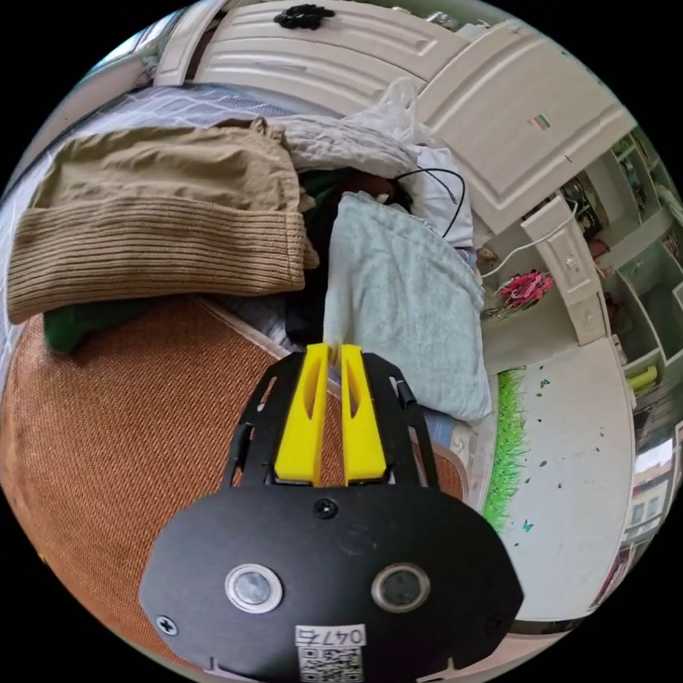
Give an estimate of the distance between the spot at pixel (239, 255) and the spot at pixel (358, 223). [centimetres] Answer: 15.4
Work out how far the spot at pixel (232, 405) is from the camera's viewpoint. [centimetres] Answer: 15.6
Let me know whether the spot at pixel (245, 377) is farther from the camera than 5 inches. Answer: Yes
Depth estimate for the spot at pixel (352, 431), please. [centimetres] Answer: 7.1
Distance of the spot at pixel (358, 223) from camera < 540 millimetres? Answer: Yes
